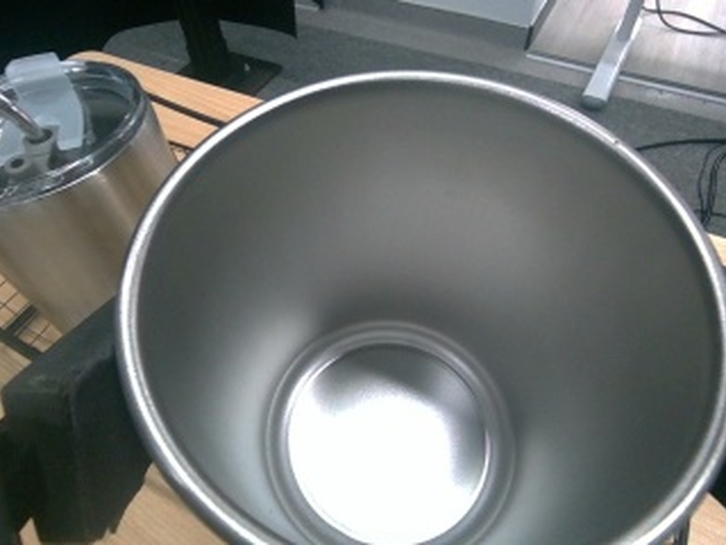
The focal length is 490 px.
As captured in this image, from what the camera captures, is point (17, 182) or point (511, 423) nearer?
point (511, 423)

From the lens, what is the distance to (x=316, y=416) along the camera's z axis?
0.110m

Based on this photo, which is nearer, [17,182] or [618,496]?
[618,496]

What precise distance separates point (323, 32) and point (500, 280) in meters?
1.827

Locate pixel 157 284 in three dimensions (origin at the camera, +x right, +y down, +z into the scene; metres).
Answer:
(-0.030, 0.002, 0.071)

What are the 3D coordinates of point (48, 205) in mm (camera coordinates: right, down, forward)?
(-107, -23, 168)

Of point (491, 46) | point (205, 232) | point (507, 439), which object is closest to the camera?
point (205, 232)

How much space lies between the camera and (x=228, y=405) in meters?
0.088

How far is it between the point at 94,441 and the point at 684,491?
7.2 centimetres

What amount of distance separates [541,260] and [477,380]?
0.034 m

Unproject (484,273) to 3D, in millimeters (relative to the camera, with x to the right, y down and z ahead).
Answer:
(25, 0, 101)

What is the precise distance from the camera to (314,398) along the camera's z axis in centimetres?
11.2

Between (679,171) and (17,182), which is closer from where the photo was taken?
(17,182)

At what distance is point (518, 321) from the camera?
0.099 m

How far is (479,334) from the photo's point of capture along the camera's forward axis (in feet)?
0.356

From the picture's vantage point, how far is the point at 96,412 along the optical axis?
63 mm

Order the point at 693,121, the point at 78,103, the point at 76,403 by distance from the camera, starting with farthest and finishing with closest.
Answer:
the point at 693,121 → the point at 78,103 → the point at 76,403

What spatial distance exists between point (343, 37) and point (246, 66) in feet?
1.206

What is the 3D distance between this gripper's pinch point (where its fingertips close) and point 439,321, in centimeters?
1.0

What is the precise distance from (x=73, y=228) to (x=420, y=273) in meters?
0.138

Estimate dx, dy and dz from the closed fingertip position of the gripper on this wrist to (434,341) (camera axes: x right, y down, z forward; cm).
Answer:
(0.8, 1.0, 0.5)

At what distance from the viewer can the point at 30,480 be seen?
2.40 inches

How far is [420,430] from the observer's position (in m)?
0.108

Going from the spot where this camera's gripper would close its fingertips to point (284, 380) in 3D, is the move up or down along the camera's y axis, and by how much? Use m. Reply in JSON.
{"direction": "down", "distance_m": 0.017}

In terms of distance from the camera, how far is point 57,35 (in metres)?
0.925

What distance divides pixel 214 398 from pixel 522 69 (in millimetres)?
1685

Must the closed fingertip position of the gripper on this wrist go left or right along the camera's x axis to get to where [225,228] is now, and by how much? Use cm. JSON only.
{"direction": "left", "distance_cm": 3.2}
